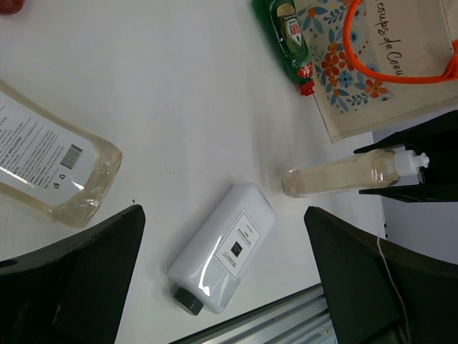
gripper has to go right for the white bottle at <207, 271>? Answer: No.
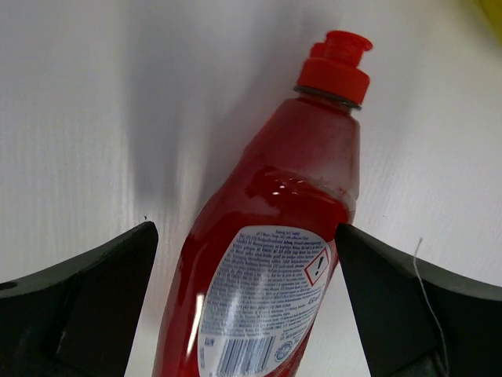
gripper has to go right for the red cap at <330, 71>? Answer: Yes.
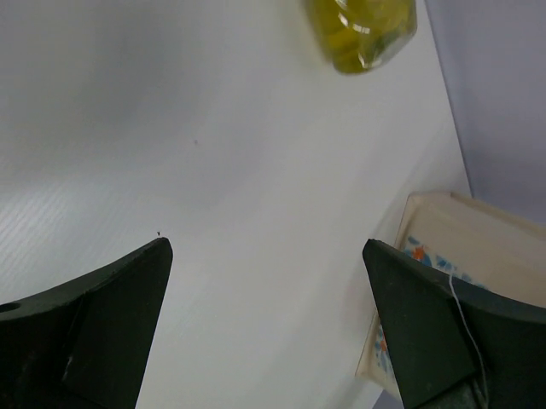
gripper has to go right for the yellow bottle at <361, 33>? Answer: Yes.
